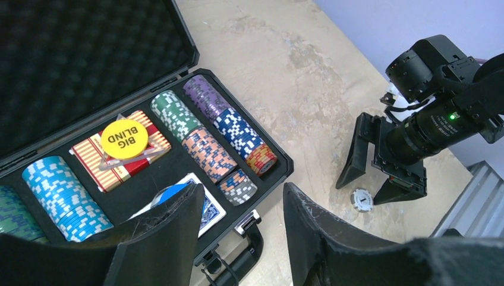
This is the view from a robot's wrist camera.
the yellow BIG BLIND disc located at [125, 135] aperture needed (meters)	0.05
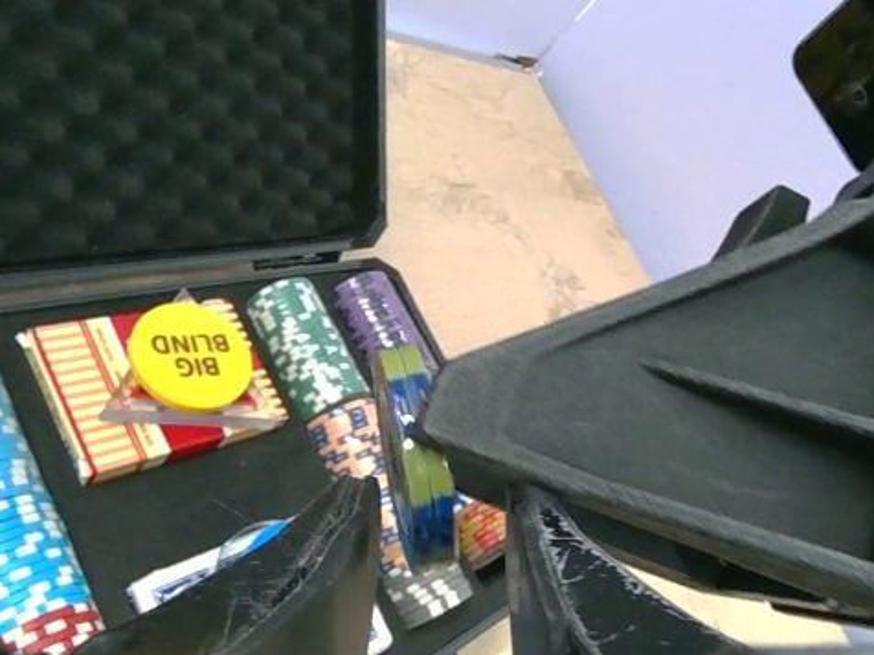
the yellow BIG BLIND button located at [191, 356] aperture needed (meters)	0.05
